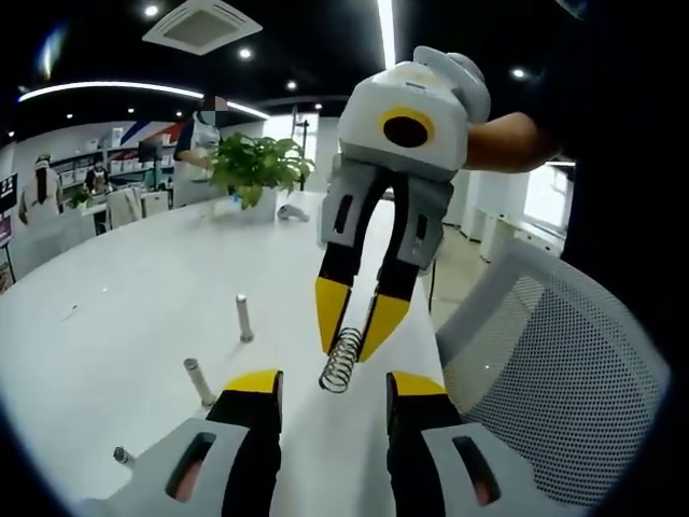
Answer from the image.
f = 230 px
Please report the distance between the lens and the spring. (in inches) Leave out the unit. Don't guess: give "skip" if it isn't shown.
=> 5.0
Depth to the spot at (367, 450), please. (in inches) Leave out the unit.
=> 5.3
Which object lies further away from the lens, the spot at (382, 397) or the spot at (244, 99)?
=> spot at (244, 99)
